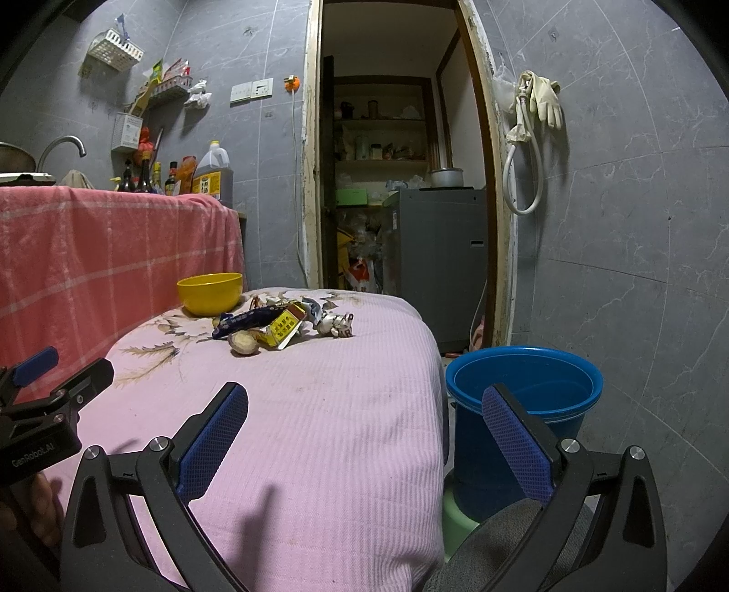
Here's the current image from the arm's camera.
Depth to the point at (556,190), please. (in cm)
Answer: 71.1 centimeters, roughly.
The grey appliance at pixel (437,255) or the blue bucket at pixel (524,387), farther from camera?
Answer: The grey appliance.
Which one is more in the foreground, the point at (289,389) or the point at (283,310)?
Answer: The point at (289,389), I think.
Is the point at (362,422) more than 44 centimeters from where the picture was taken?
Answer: No
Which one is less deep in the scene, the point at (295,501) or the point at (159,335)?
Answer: The point at (295,501) sits closer.
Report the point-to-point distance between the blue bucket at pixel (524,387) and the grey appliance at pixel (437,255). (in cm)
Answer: It's about 89.2 centimeters.
